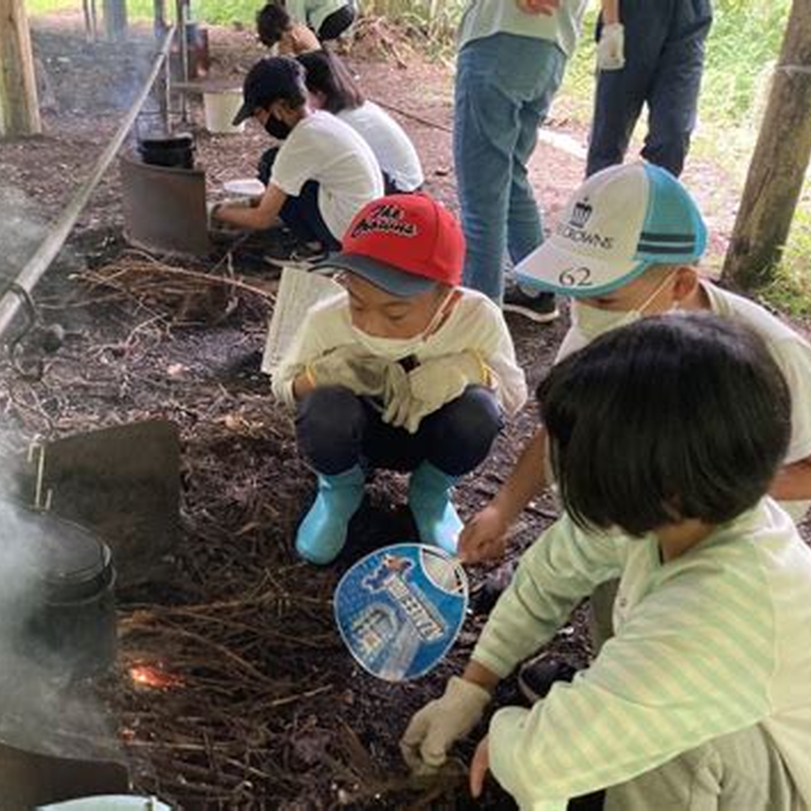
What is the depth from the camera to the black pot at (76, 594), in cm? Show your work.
Edges: (72, 520), (72, 673)
Real span across the view ≈ 33.0 cm
Span in pixels = 673 - 520 = 153 px
Focal length ≈ 930 px
Distance from the camera = focal length × real span / span in pixels = 930 × 33.0 / 153 = 200.6 cm
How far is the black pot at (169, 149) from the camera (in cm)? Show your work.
Edges: (137, 150), (195, 150)
Real span across the view ≈ 29.0 cm
Span in pixels = 195 - 137 = 58 px
Distance from the camera = focal length × real span / span in pixels = 930 × 29.0 / 58 = 465.0 cm
